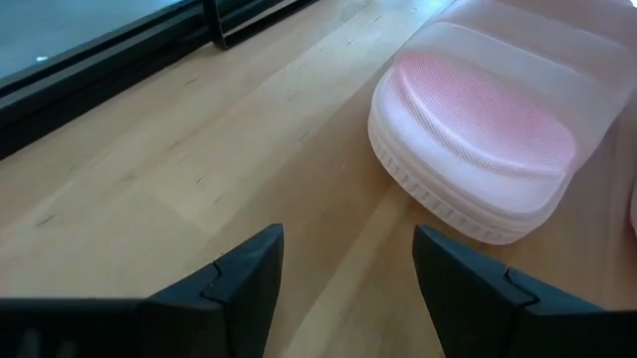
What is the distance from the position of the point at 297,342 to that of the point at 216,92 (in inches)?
5.41

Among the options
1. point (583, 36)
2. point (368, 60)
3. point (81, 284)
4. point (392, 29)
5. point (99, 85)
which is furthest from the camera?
point (392, 29)

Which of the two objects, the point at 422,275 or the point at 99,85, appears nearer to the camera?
the point at 422,275

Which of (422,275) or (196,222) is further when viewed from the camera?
(196,222)

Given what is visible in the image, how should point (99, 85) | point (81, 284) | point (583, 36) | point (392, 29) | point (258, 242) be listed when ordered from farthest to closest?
point (392, 29)
point (99, 85)
point (583, 36)
point (81, 284)
point (258, 242)

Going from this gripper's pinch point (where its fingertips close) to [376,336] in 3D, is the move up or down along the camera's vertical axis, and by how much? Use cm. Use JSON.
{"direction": "down", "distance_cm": 3.5}

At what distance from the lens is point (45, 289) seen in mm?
111

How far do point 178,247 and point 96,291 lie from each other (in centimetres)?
3.0

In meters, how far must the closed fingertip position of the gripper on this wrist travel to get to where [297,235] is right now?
0.031

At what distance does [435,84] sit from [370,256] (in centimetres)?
8.4

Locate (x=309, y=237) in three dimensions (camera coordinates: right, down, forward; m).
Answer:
(-0.005, 0.022, 0.133)

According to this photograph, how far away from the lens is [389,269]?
12.8 cm

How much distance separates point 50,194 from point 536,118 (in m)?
0.203

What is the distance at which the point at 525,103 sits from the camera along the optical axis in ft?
0.431

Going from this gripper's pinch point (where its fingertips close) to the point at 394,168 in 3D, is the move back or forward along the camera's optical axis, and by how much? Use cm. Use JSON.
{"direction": "forward", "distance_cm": 3.5}

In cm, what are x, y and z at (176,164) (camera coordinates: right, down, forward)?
(-6.7, -0.8, 14.9)

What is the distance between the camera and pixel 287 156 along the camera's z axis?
0.158 meters

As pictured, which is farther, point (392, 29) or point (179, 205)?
point (392, 29)

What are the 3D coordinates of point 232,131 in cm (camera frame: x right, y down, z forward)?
(-4.6, -2.6, 16.5)

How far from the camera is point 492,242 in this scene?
130 mm

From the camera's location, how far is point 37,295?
0.109 m

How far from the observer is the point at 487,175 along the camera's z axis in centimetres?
13.5

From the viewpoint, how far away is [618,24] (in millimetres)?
132

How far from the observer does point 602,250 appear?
0.471ft

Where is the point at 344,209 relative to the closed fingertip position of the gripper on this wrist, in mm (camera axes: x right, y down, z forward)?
(0, -7, 34)

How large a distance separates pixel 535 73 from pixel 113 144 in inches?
7.51
